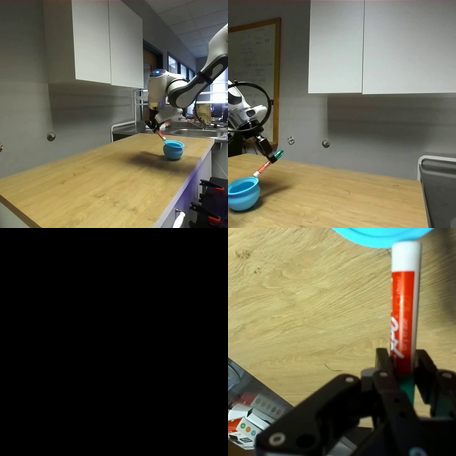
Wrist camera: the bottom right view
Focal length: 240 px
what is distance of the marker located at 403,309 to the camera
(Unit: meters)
0.140 meters.
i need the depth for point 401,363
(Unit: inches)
5.9 inches.
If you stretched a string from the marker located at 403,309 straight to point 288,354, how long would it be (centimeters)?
38.7 centimeters.
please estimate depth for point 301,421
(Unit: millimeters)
92 millimeters.
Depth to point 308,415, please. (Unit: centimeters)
9.5 centimeters.
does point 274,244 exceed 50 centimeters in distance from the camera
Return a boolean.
False
